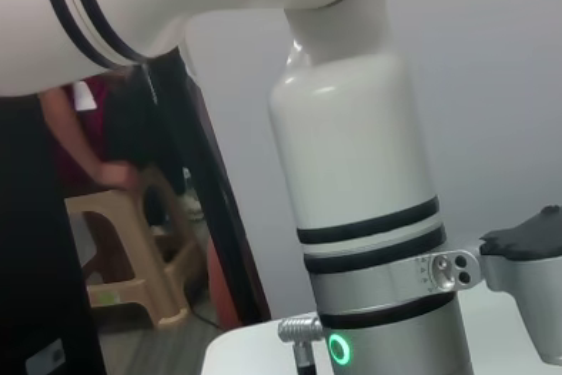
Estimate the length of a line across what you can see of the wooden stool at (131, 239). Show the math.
True size: about 45.4 cm
Opposite edges: (112, 189), (165, 325)
Size in pixels = sqrt((165 - 112)^2 + (325 - 189)^2) = 146 px
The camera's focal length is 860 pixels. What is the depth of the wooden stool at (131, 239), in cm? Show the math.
Distance = focal length * true size / size in pixels = 860 * 45.4 / 146 = 267.4 cm
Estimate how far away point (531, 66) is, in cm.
82.6
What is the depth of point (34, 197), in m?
0.848
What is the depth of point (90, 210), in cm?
256.3
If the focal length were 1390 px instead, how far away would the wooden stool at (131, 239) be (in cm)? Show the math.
Distance = focal length * true size / size in pixels = 1390 * 45.4 / 146 = 432.2 cm
